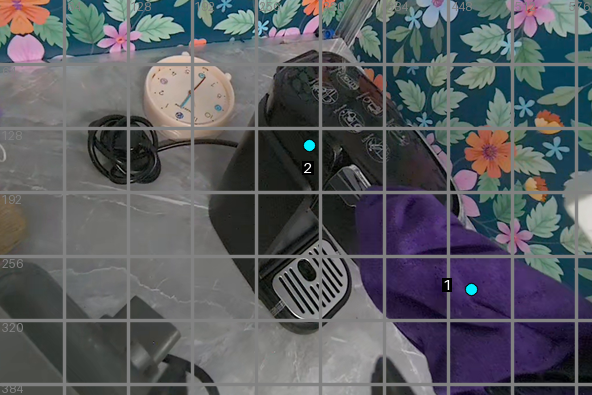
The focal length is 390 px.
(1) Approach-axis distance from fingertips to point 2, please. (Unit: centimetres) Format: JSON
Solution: {"result_cm": 22.8}
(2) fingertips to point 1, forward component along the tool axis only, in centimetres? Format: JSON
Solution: {"result_cm": 9.0}
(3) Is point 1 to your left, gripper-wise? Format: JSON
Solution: {"result": false}
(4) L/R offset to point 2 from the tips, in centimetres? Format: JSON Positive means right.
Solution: {"right_cm": 1.8}
